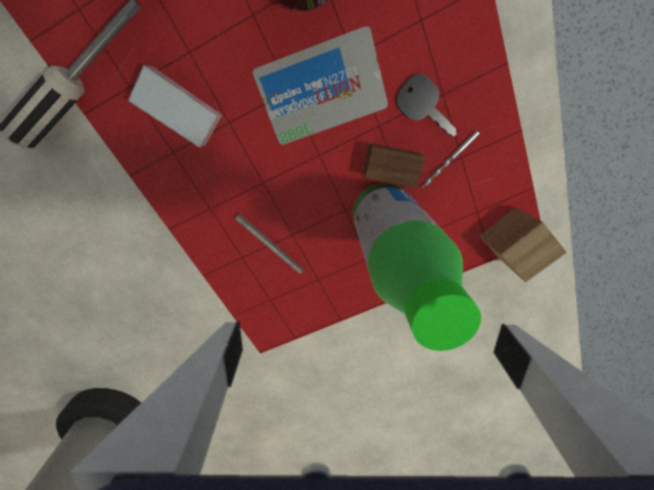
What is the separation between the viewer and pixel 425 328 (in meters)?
0.141

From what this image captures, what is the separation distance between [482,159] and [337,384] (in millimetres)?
269

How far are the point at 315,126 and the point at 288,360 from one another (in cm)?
23.6

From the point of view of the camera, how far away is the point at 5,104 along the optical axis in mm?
236

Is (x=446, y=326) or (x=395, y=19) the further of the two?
(x=395, y=19)

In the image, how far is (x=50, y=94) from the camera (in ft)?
0.697

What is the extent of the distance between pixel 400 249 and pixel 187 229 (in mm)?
192

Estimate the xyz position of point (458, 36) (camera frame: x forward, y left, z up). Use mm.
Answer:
(225, -90, 144)

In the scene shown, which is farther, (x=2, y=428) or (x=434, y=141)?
(x=2, y=428)

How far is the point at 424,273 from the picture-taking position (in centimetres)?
15.3

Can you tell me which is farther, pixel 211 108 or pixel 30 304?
pixel 30 304

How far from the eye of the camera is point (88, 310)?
1.021ft

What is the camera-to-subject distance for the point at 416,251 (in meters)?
0.162

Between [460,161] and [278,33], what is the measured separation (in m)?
0.164

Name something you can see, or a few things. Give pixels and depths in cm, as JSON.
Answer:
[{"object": "bottle", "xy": [415, 267], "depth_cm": 15.7}, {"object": "card", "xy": [322, 86], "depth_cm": 23.4}, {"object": "block", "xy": [392, 165], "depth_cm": 24.0}, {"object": "key", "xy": [422, 101], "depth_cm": 23.8}]

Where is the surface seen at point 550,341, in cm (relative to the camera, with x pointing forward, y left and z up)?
(34.3, -23.5, -10.2)

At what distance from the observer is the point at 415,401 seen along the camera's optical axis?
0.375 m

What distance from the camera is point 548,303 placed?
32.3cm
